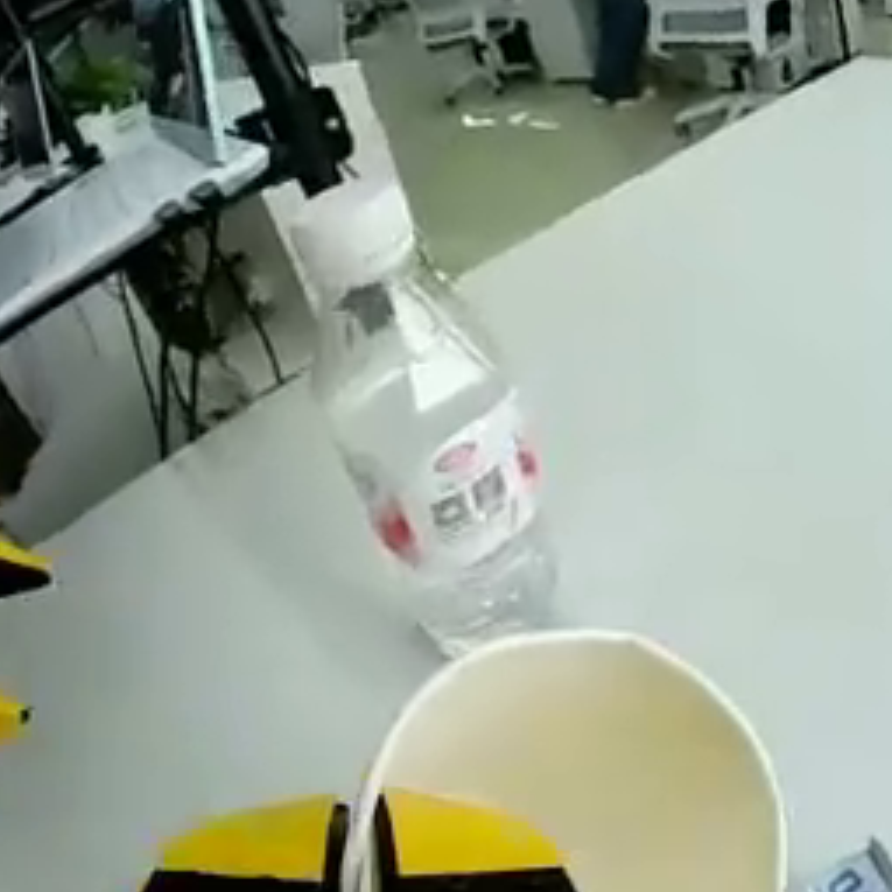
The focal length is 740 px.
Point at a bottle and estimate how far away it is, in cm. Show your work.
Pixel: (425, 414)
Opposite edges: (339, 451), (506, 379)
Span in pixels = √((506 − 339)² + (451 − 379)²) = 182 px
True span ≈ 5.2 cm
Depth = focal length × true span ÷ span in pixels = 740 × 5.2 ÷ 182 = 21.1 cm
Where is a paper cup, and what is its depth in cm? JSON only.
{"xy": [589, 732], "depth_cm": 11.1}
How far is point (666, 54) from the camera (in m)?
2.299
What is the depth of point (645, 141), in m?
2.663
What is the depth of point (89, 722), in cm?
31.5
